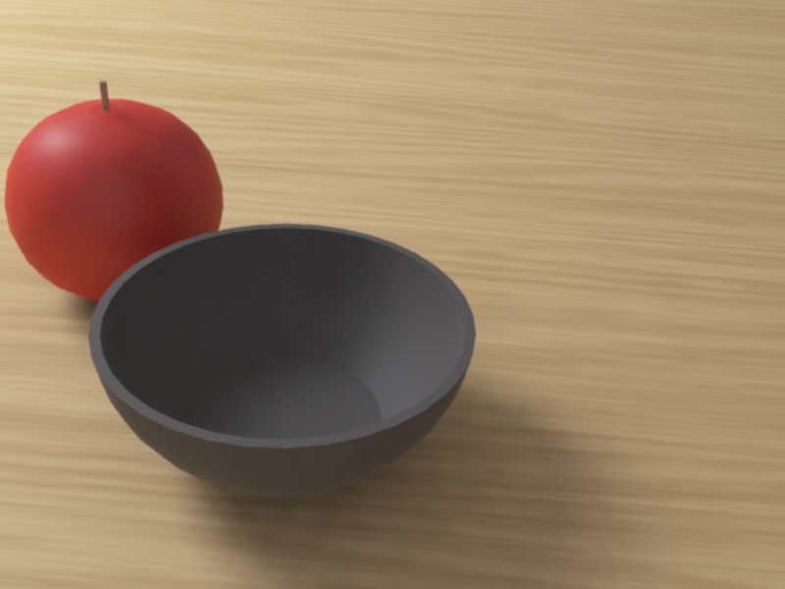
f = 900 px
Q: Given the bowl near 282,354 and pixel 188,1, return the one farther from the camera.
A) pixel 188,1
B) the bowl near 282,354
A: A
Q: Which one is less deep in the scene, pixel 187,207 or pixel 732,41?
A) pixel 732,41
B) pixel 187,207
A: B
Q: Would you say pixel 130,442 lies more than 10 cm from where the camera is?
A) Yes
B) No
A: A
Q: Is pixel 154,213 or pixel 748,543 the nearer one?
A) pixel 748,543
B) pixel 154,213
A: A
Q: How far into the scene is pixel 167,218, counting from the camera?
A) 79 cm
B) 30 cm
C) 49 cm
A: B
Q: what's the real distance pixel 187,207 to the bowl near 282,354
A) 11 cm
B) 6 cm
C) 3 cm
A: B
